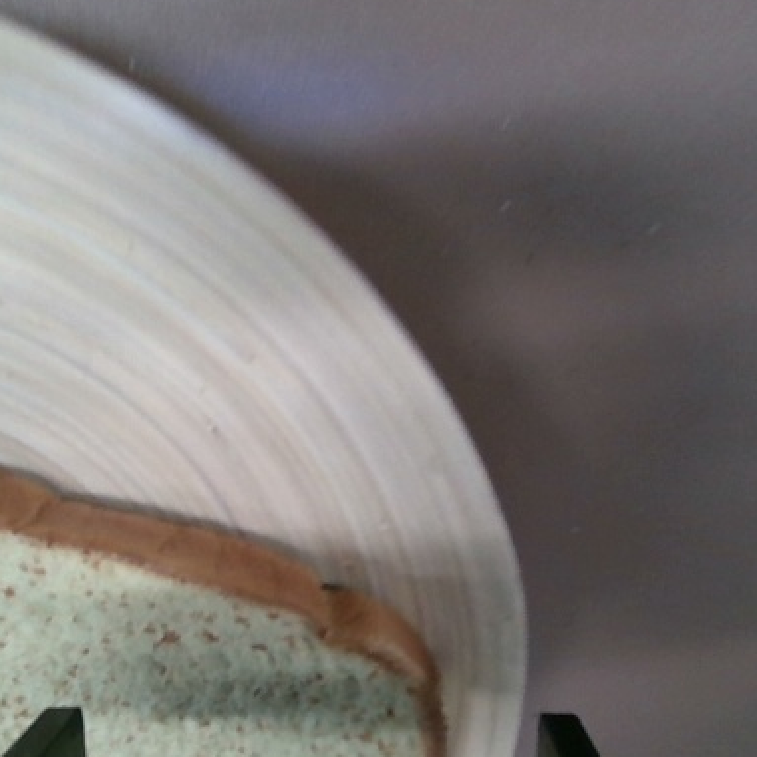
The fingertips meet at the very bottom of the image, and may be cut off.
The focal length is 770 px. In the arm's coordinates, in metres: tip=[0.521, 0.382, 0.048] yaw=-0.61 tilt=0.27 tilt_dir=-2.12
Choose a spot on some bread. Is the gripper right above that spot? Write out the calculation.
Bread: pixel (126, 686)
Spot straight below the gripper: (319, 705)
Gap right in the picture ≈ -0.043 m
Gap up in the picture ≈ 0.003 m
Picture right, in the arm's axes = (cos(yaw), sin(yaw)) = (cos(-0.61), sin(-0.61)) = (0.820, -0.573)
Picture up, in the arm's axes = (-sin(yaw), cos(yaw)) = (0.573, 0.820)
Move = gap right × picture right + gap up × picture up = -0.043 × (0.820, -0.573) + 0.003 × (0.573, 0.820) = (-0.034, 0.027) m
Goal = tip + move = (0.521, 0.382) + (-0.034, 0.027) = (0.487, 0.409) m
Length of the move = √((-0.034)² + 0.027²) = 0.043 m
Lined up (within 0.02 m)? 0.043 ≥ 0.02, so no
